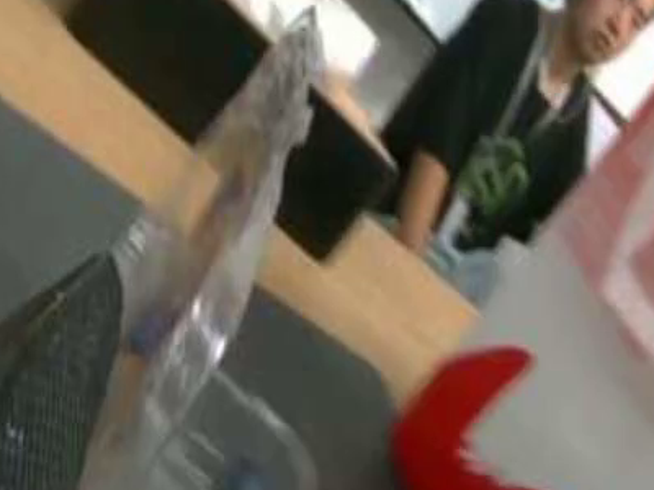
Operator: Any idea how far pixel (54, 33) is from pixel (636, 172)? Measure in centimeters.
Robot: 34.3cm
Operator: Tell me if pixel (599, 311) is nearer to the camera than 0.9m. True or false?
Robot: true
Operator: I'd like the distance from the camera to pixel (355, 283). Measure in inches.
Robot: 24.2in
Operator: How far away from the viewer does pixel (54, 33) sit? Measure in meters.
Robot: 0.494m
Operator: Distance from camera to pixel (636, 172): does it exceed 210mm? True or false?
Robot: true
